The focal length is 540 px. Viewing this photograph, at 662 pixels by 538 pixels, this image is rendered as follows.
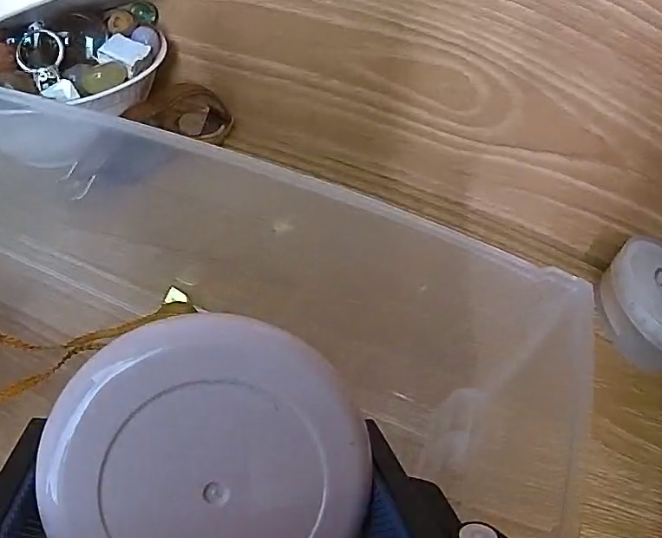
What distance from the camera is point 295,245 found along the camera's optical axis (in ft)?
0.520

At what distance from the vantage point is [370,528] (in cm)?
9.4

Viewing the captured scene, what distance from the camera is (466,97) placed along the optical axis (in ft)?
0.791

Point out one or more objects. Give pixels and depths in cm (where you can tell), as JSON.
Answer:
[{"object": "clear plastic bin", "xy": [468, 259]}, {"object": "round pink case", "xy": [202, 476], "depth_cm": 8.2}]

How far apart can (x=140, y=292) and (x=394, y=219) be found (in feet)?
0.347

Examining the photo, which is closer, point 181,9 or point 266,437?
point 266,437

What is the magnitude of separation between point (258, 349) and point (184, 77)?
0.722 feet

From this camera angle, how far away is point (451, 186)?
274mm

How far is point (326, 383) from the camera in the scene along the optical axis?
95mm

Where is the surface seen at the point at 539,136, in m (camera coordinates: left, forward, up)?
(-0.103, 0.242, 0.063)

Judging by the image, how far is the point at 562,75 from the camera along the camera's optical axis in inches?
8.65

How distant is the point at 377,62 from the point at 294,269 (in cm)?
12.9

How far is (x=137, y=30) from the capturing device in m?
0.219

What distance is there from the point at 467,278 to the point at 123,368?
0.098 m

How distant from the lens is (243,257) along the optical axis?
0.553 feet

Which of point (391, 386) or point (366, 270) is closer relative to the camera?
point (366, 270)

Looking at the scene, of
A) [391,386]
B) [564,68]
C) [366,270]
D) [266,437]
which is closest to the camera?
[266,437]

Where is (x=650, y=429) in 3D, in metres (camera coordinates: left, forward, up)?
(-0.154, 0.211, -0.069)
